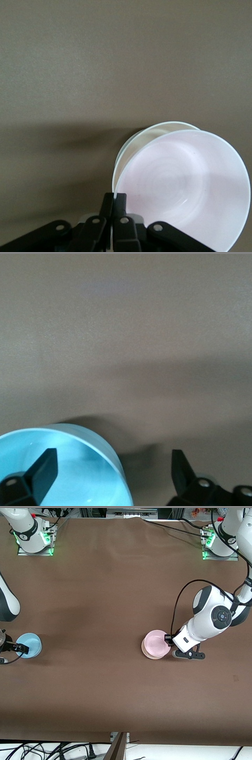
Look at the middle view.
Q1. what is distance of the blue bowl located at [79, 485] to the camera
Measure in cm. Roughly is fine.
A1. 18 centimetres

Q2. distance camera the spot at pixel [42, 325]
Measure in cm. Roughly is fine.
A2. 17 centimetres

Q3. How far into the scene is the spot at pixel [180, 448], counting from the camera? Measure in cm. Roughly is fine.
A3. 17 centimetres

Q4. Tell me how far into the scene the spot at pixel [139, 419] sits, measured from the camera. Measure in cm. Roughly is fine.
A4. 17 centimetres

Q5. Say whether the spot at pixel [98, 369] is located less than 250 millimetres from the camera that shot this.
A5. yes

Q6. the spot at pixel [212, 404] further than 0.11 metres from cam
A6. yes

